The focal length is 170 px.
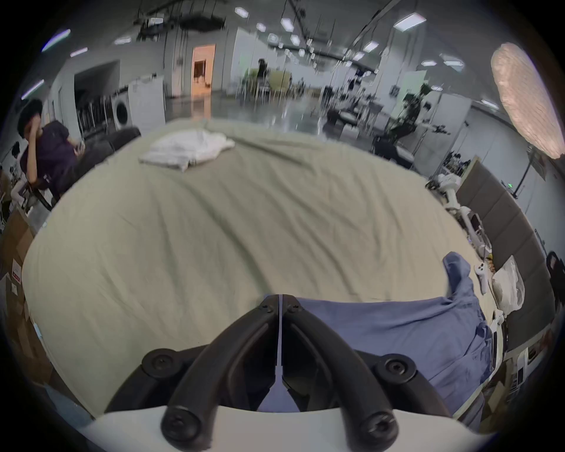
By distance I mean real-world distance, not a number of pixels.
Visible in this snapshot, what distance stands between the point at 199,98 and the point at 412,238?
631.2 centimetres

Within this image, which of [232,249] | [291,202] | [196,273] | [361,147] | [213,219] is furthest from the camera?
[361,147]

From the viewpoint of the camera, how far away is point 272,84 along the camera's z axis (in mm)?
4517

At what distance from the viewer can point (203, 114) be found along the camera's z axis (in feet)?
8.781

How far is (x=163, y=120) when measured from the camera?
1598 mm

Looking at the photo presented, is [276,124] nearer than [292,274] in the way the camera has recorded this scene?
No

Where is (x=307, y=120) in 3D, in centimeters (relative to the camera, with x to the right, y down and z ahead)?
(53.6, -229.7, 311.8)

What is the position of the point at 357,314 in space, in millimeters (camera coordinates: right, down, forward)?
(107, 126, 203)

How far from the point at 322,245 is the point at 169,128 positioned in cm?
87.9

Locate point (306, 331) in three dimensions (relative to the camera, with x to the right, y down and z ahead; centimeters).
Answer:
(1.1, 5.1, 7.0)

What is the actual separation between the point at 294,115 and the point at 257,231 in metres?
3.974

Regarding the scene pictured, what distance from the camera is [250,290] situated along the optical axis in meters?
0.209

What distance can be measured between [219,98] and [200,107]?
1.366 m

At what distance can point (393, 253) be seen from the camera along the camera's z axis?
0.975 ft

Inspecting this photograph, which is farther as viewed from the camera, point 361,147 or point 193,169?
point 361,147

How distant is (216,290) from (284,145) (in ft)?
1.713

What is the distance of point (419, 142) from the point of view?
7.475 feet

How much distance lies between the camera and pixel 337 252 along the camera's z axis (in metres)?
0.276

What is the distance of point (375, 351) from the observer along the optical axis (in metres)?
0.165

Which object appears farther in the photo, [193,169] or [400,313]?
[193,169]

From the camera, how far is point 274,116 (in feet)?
9.730

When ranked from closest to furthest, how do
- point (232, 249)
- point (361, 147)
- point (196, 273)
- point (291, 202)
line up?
point (196, 273) < point (232, 249) < point (291, 202) < point (361, 147)

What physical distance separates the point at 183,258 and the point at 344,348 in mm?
239
